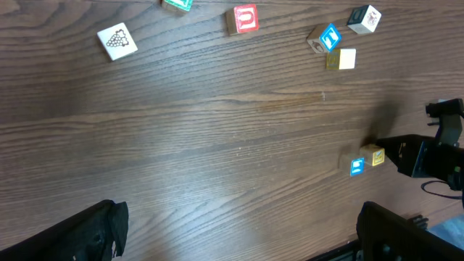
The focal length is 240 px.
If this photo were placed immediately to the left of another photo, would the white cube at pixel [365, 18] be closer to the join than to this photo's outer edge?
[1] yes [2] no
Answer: 1
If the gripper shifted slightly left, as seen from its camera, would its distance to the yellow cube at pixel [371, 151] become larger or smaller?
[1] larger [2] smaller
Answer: 1
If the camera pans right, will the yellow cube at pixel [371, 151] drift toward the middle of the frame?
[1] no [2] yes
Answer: 2
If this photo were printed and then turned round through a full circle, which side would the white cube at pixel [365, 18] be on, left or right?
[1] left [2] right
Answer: 2
